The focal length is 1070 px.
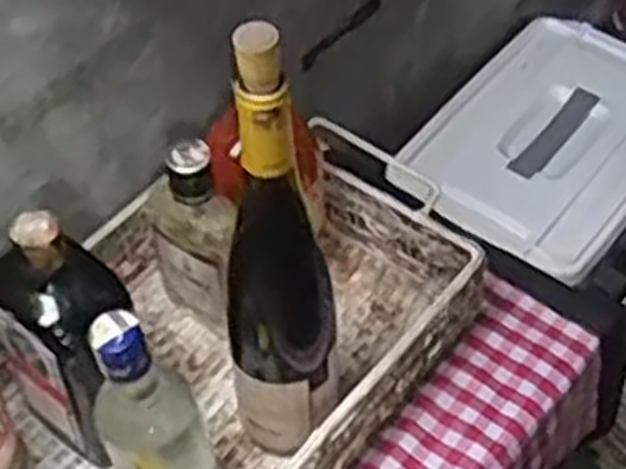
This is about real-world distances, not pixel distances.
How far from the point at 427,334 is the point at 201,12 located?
0.311m

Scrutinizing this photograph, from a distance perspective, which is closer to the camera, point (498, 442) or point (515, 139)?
point (498, 442)

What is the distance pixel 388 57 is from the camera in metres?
1.242

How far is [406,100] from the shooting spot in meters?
1.300

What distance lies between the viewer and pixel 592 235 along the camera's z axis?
112.5 cm

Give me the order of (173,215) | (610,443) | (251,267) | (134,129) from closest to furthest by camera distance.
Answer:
(251,267)
(173,215)
(134,129)
(610,443)

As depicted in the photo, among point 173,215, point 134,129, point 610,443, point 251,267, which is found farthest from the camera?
point 610,443

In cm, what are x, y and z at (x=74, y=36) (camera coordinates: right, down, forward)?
(-16.7, -13.9, 77.3)

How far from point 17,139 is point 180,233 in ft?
0.431

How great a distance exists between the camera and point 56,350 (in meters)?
0.702

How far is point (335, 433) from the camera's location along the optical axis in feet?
2.402

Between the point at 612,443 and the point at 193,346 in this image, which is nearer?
the point at 193,346

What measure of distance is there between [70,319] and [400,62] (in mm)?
661

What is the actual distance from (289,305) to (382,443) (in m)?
0.162

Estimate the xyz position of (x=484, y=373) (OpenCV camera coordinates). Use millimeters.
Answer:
(138, 112, 853)

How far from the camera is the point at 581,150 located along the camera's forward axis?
1.238 m

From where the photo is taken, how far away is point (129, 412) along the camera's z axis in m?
0.667

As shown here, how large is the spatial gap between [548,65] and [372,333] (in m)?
0.580

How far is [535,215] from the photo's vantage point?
1.146 meters

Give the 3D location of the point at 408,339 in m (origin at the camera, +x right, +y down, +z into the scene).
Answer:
(0.071, 0.079, 0.802)

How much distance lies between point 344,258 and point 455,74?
0.459m

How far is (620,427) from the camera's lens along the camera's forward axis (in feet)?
3.764

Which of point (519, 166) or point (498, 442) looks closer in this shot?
point (498, 442)
